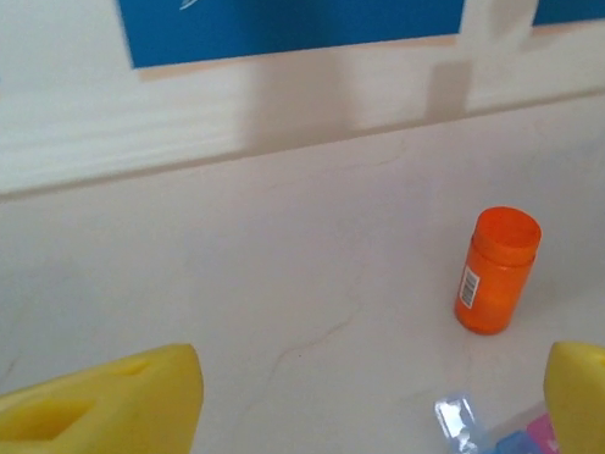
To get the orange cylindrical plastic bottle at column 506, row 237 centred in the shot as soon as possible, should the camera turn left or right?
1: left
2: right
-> 2
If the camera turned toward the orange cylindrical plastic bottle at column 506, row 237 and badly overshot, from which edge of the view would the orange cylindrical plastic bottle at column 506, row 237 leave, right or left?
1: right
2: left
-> 2
